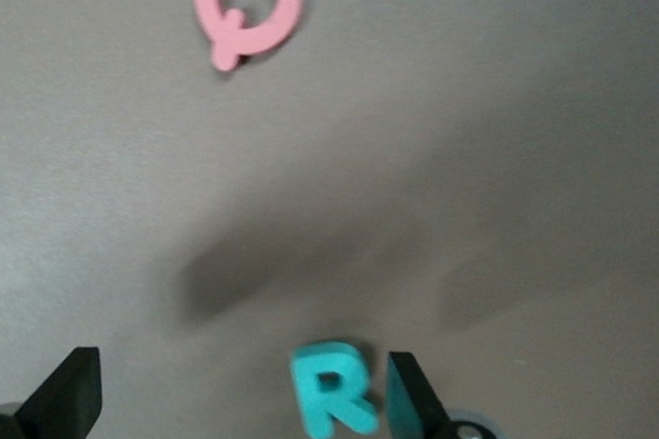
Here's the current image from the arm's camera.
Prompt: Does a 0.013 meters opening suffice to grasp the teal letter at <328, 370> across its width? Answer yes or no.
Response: No.

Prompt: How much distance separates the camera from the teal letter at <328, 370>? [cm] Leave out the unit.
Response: 17

